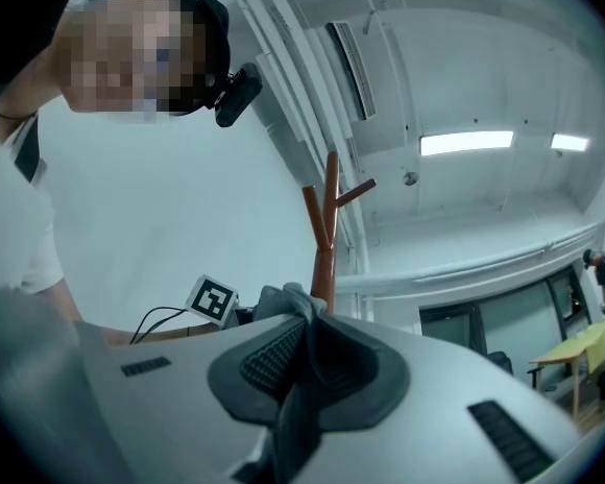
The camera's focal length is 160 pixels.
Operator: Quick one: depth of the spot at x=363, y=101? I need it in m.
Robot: 0.923 m
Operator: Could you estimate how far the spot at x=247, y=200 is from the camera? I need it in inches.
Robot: 34.3 in
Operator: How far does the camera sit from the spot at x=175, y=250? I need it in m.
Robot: 0.485 m
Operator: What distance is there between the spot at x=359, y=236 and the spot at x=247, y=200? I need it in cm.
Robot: 154.8 cm
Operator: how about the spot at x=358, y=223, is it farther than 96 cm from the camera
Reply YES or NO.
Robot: YES
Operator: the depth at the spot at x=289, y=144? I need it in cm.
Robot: 144.4 cm
